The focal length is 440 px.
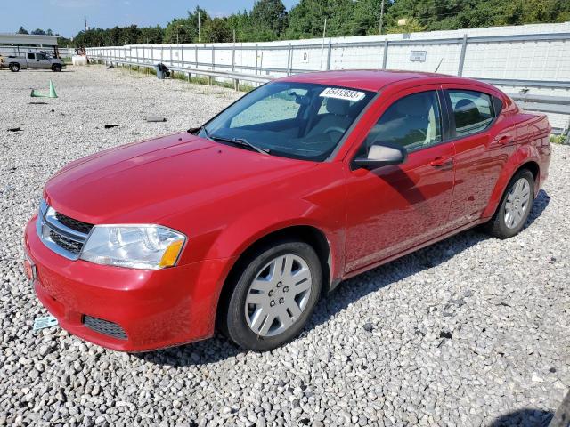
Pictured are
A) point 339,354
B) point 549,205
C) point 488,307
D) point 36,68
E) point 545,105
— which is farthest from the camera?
point 36,68

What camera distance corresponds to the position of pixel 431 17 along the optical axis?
49469 mm

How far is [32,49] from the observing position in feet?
136

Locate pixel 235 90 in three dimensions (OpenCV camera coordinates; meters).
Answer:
(-2.28, -5.70, 20.47)

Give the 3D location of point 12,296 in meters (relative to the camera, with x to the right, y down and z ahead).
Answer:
(-2.11, 0.64, 3.43)

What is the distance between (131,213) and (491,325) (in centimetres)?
265

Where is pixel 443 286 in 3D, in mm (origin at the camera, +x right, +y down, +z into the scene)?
(1348, 627, 3777)

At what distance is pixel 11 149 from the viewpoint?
333 inches

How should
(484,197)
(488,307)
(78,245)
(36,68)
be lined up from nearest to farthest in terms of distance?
(78,245) → (488,307) → (484,197) → (36,68)

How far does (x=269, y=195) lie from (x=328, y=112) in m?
1.10

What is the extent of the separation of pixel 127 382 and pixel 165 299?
2.23ft

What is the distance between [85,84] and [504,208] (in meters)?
25.0

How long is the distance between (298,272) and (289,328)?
0.39 m

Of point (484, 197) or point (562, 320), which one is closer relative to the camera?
point (562, 320)

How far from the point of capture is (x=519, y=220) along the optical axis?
478 cm

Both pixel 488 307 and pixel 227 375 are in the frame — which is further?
pixel 488 307

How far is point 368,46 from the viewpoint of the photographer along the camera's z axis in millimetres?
16312

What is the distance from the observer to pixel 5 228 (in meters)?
4.70

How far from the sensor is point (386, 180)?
10.4ft

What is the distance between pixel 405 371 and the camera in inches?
109

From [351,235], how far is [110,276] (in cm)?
157

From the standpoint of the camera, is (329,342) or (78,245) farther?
(329,342)

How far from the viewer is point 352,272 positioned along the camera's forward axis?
10.7ft
